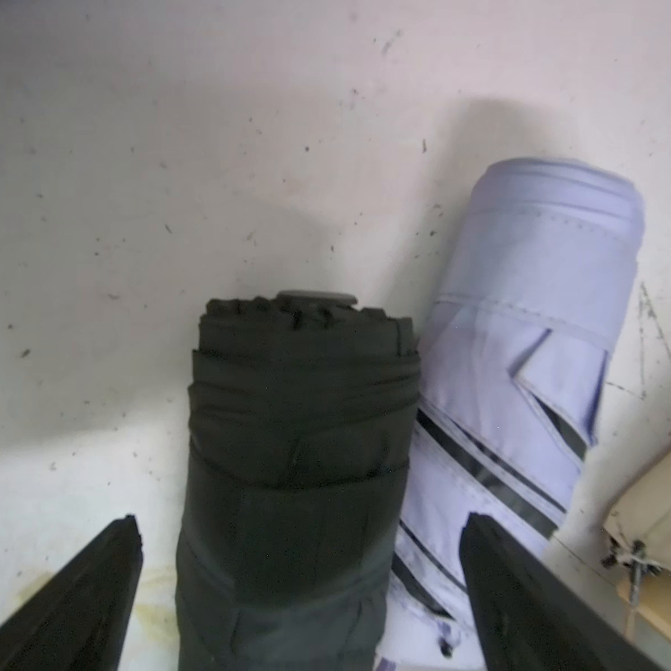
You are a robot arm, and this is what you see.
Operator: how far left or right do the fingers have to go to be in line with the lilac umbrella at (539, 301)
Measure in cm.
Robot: 6.9 cm right
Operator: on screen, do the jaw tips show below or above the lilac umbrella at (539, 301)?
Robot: below
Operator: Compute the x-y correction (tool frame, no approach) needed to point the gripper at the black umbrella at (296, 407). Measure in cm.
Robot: 0.1 cm left, 3.3 cm up
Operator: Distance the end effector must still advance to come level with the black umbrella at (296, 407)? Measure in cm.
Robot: about 0.7 cm
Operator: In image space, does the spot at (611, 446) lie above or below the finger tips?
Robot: above
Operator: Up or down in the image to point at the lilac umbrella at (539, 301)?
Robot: up
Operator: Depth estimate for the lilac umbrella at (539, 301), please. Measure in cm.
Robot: about 10.9 cm
